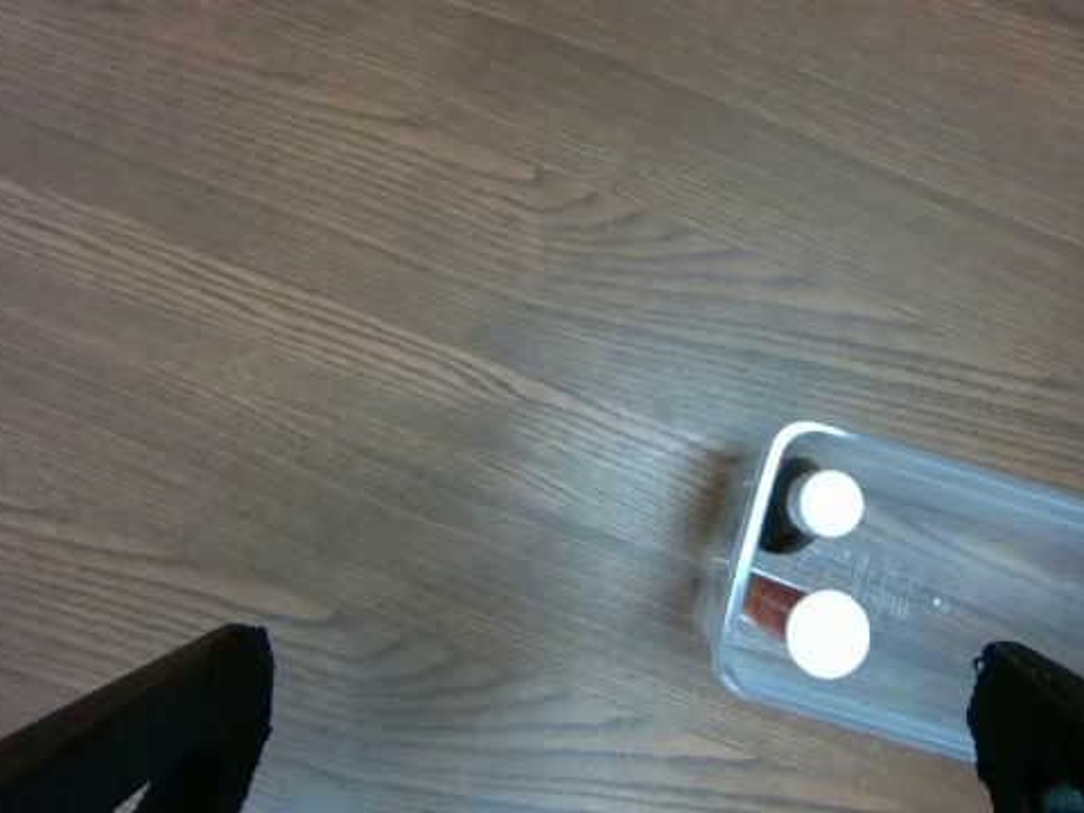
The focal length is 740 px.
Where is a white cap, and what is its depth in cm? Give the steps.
Location: (829, 633)
Edge pixels: (828, 590), (828, 678)
Span in pixels = 678 - 590 = 88 px
Physical span ≈ 3.5 cm
Distance from the camera = focal length · physical span / span in pixels = 740 · 3.5 / 88 = 29.4 cm
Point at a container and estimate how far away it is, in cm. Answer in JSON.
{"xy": [981, 561], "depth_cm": 45.2}
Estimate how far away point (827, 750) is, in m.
0.43
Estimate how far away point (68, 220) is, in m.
0.41
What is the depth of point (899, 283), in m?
0.47
